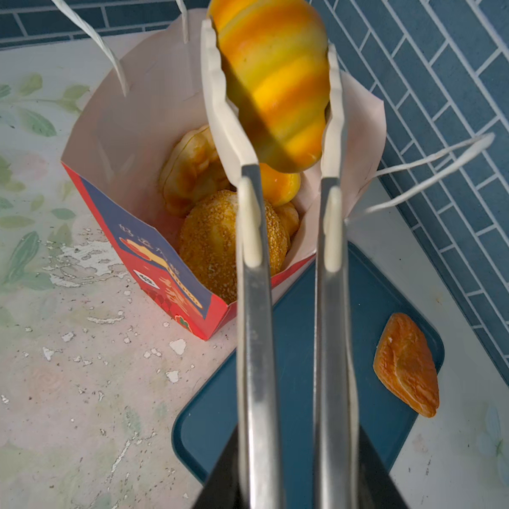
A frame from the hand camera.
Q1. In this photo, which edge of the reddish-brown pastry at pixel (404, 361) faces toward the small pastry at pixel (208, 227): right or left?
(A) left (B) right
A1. A

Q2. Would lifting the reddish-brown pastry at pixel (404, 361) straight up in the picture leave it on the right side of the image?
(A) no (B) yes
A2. B

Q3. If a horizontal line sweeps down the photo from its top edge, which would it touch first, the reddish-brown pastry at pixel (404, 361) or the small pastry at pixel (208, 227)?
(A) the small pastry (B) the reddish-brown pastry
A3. A

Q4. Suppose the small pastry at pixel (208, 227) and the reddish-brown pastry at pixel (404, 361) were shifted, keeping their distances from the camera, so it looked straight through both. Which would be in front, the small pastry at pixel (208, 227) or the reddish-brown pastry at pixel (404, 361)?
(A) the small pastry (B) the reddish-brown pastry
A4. A

